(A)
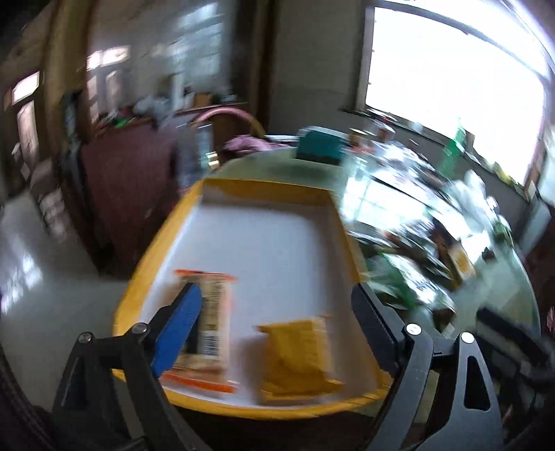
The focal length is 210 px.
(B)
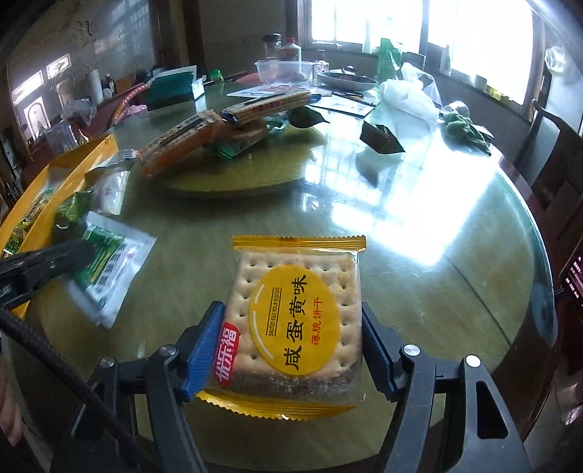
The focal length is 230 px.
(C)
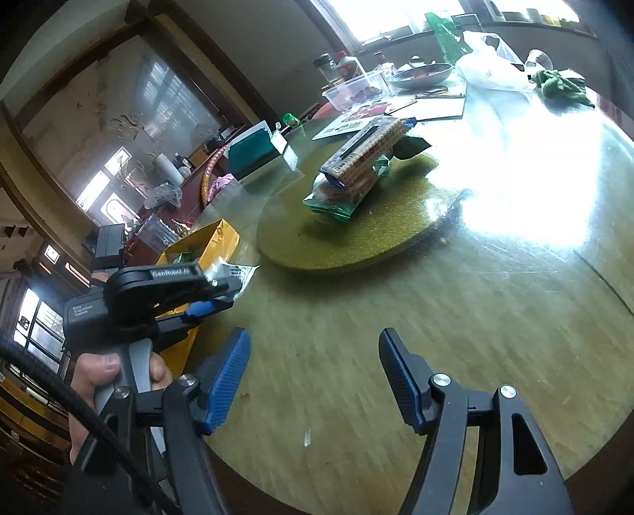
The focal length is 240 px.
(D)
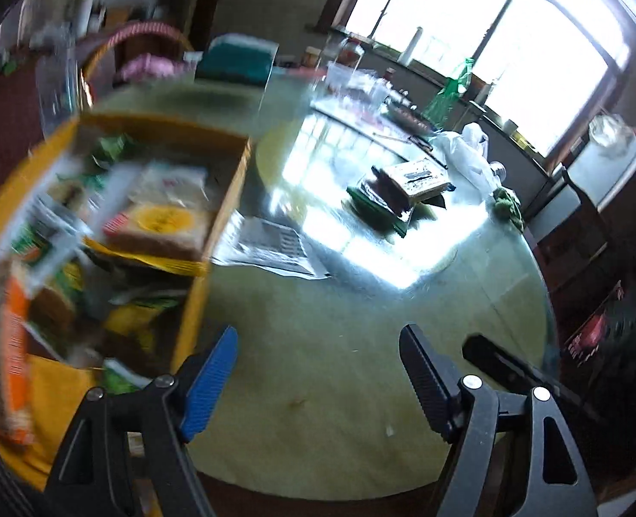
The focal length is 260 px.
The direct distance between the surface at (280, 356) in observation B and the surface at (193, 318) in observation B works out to 8.9 centimeters.
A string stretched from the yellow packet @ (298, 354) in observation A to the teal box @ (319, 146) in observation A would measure 51.6 centimeters.
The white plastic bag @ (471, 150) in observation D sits 51.6 centimeters from the camera.
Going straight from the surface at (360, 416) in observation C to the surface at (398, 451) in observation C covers 4.0 centimeters.
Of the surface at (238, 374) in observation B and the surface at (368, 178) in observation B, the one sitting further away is the surface at (368, 178) in observation B.
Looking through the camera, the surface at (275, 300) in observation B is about 10.6 centimeters away.
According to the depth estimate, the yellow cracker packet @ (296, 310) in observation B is 10.2 centimeters from the camera.
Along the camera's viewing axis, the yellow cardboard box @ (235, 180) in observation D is 19.4 centimeters out.
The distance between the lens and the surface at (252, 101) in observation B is 24.3 centimeters.
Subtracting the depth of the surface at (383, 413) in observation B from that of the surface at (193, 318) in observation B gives 4.6 centimeters.
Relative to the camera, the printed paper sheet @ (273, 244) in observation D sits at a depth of 19.9 centimeters.
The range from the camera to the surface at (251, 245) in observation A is 27.9 centimeters.
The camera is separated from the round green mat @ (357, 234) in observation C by 23.9 centimeters.
